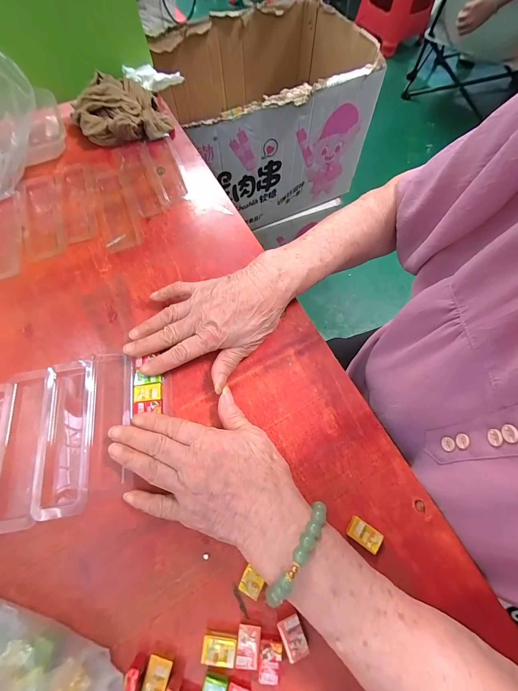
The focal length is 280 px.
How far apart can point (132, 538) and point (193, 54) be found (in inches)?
38.55

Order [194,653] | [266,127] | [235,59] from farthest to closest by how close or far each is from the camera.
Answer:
[235,59] → [266,127] → [194,653]

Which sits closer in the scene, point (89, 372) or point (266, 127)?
point (89, 372)

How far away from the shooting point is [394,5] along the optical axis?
1.544 metres

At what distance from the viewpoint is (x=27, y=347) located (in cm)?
29.8

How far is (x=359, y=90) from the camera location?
0.596 meters

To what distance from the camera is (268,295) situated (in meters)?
0.268

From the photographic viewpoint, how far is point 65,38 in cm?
41.1

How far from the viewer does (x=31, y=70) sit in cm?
46.3

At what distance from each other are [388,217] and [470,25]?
1.474m

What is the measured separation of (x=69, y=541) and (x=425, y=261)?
40.2 cm

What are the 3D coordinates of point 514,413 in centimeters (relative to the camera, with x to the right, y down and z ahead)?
(18.4, 4.9, 20.0)

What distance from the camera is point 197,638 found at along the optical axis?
0.214 m

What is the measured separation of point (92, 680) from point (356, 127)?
3.190 ft

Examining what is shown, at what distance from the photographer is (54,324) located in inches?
12.23

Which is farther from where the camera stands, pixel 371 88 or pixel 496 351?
pixel 371 88

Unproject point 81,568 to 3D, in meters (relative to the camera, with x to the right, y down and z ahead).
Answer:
(-0.147, 0.184, 0.231)

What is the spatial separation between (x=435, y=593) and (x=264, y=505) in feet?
0.538

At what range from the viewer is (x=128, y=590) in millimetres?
225

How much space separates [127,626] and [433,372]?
322 mm

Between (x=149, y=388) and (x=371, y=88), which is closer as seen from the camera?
(x=149, y=388)

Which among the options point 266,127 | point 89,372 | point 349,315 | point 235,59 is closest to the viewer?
point 89,372

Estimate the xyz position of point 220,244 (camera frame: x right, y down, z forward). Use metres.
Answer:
(-0.048, -0.126, 0.348)
